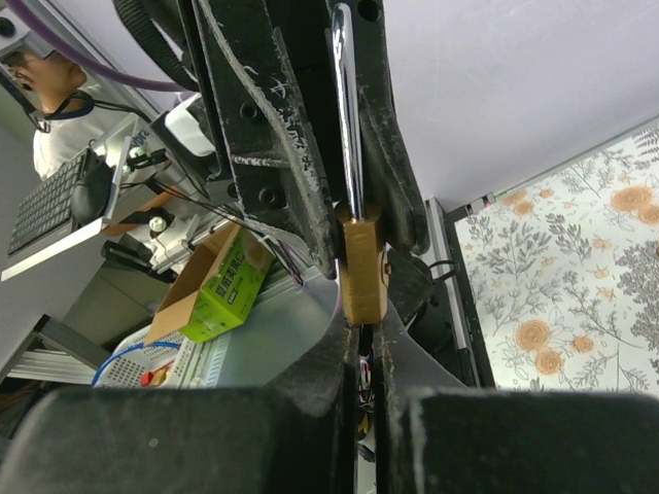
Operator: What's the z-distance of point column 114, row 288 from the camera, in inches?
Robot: 120.1 inches.
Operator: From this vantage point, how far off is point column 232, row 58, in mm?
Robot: 133 millimeters.
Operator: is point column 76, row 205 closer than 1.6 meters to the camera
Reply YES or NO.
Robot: YES.
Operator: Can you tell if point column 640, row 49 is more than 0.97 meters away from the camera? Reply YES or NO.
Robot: NO.
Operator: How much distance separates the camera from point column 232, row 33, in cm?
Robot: 13.4 centimeters.
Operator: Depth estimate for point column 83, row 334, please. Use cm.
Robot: 236.0 centimeters.
